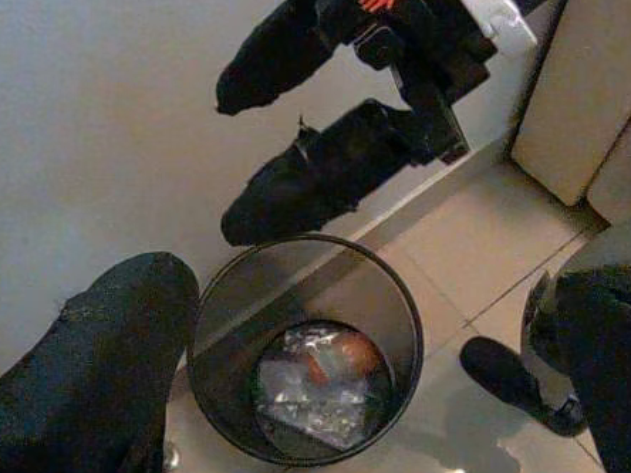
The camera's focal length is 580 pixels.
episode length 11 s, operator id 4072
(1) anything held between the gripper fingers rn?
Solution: nothing that I can see
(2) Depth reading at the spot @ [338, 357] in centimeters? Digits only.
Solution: 82.5
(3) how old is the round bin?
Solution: can't tell from a photo
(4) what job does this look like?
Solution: Looks like something to do with the trash bin, maybe throwing stuff away.
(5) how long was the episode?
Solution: The episode was 11 s long.
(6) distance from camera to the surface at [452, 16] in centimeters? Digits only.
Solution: 15.6
